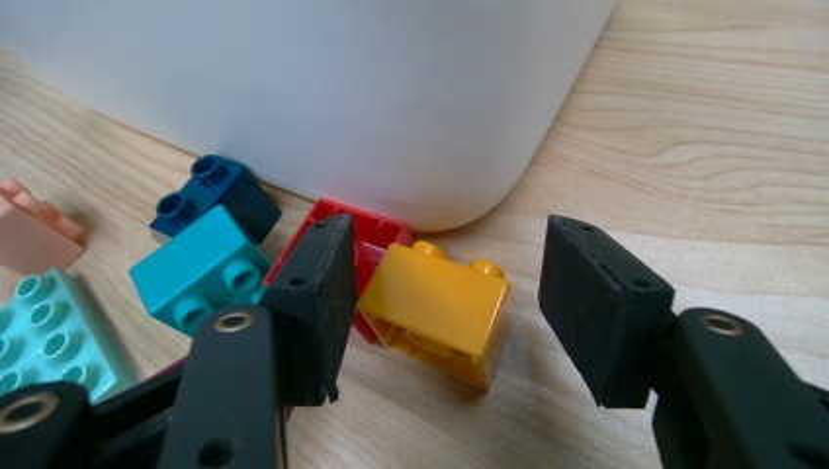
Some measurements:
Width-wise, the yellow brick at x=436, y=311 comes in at 3.0 cm.
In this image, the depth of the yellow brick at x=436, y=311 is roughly 9.5 cm.
